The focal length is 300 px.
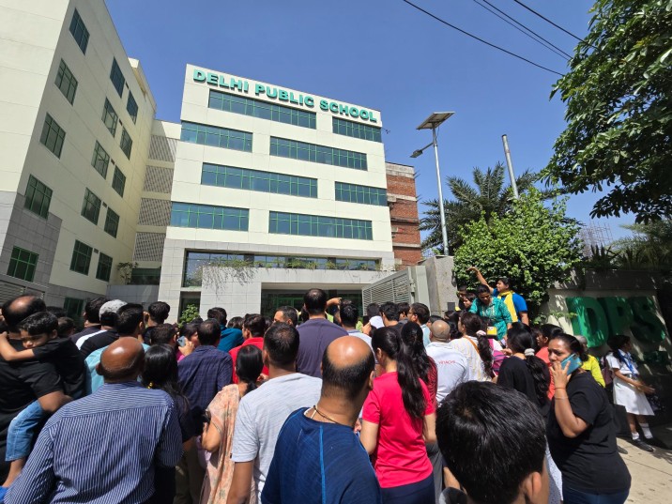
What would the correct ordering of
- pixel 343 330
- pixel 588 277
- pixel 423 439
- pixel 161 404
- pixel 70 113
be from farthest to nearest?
pixel 70 113 → pixel 588 277 → pixel 343 330 → pixel 423 439 → pixel 161 404

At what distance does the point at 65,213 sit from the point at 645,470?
23626 mm

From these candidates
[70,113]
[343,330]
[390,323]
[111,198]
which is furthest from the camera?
[111,198]

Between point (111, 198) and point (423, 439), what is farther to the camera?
point (111, 198)

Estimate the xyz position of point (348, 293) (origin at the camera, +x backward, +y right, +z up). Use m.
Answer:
(-23.75, 1.00, -3.25)

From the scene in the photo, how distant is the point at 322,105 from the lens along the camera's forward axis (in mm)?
26172

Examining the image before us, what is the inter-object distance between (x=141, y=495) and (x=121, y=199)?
27488 mm

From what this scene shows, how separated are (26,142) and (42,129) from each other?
129 centimetres

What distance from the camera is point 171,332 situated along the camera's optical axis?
11.1 ft

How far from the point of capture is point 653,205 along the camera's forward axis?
21.9 ft

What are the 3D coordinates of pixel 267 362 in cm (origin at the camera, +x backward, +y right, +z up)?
(-206, -46, -76)

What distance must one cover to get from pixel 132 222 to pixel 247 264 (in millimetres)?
13777

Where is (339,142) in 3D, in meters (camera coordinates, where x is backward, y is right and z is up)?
(-26.03, 0.28, 9.46)

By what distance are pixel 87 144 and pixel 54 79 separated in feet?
13.8

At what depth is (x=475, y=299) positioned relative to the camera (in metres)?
5.91

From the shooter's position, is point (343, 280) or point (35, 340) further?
point (343, 280)

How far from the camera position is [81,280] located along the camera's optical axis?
18500 mm

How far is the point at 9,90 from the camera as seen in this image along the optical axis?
44.4 feet

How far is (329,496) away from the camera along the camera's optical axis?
1.00 meters

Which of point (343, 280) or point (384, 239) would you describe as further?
point (384, 239)

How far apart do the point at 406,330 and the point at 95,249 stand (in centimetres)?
2445

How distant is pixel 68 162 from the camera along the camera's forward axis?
55.2 feet

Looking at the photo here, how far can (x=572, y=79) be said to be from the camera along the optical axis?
6398 millimetres
